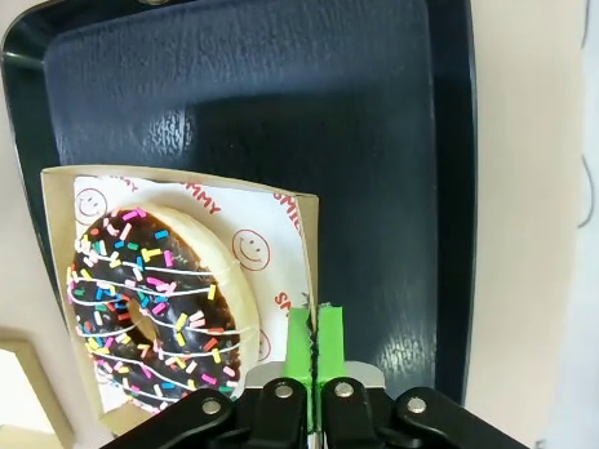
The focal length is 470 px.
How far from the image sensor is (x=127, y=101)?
10.86 inches

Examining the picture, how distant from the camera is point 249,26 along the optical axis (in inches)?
9.95

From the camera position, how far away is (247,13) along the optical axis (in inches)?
9.85

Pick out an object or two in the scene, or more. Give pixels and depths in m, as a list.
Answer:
- box (260, 244): 0.161 m
- tray (280, 58): 0.258 m
- donut (156, 307): 0.161 m

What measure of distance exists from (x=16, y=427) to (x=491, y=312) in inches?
19.43

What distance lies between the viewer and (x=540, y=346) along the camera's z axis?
0.315 m

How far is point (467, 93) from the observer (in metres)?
0.233

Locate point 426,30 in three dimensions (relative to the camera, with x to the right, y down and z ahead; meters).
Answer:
(0.072, -0.110, 0.243)

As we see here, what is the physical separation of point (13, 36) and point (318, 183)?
22.1 cm

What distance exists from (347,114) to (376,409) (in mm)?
197

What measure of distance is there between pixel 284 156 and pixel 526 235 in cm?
16.5

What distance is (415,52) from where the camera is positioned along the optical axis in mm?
249

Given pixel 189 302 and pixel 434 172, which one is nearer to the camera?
pixel 189 302

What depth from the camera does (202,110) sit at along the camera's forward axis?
0.273m

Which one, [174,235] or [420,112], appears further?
[420,112]

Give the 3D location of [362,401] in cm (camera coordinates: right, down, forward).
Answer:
(1.3, 3.8, 9.6)

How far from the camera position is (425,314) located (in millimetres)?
307
